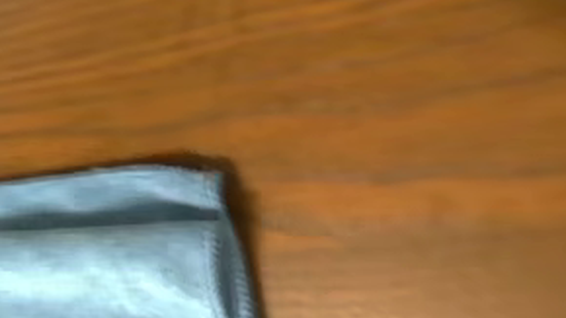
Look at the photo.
Looking through the camera, pixel [190, 108] is about 9.9 inches away.
From the lens, pixel [260, 94] is about 9.4 inches away.
The camera is separated from pixel [209, 272] by 9.6 inches.
In this image, the depth of pixel [307, 254] is roughly 9.1 inches.
Pixel [436, 276] appears at a camera distance of 8.4 inches.
Measured in 3D, the distance from pixel [436, 276] to pixel [268, 123] is 3.2 inches.
